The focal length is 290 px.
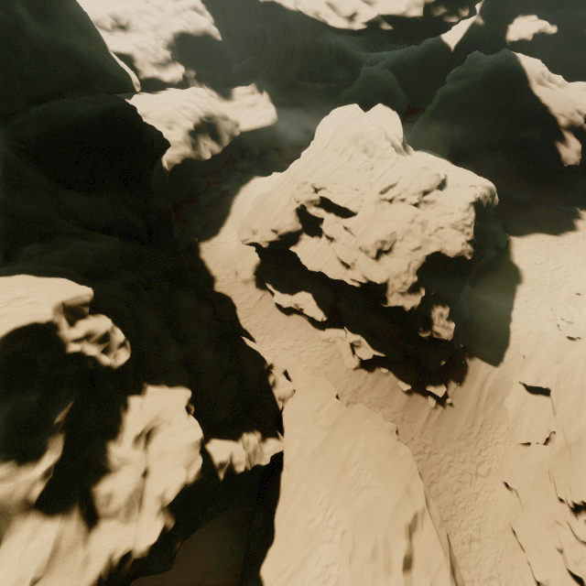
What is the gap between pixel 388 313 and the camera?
16.5m

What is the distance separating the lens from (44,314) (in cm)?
678

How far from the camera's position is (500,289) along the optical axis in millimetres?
20969

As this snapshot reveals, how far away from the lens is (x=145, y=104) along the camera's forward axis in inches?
1017

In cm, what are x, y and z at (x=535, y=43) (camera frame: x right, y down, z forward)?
(3567, -3675, 4316)

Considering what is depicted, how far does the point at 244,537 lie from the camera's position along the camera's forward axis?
12570mm

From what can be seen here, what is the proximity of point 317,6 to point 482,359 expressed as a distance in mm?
32998

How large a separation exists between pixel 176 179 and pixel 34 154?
11.3 m

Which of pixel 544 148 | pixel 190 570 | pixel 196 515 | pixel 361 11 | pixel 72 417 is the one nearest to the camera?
pixel 72 417

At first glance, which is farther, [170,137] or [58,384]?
[170,137]

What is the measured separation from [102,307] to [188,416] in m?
4.17

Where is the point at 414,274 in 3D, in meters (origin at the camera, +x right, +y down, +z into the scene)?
(6.94, -1.07, 16.75)

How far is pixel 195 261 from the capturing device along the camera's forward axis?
918 inches

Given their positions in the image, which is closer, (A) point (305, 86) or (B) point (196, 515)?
(B) point (196, 515)

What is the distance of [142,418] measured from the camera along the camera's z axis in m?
7.83

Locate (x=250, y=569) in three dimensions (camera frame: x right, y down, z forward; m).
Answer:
(-1.36, 8.82, 9.33)

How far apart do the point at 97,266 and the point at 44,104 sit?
10881 millimetres

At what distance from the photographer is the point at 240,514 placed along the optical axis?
13102mm

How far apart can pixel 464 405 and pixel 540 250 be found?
1559 cm

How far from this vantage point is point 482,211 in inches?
780

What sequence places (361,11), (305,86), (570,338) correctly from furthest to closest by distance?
1. (305,86)
2. (361,11)
3. (570,338)

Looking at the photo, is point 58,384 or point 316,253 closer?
point 58,384

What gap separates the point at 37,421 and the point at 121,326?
10.3 ft
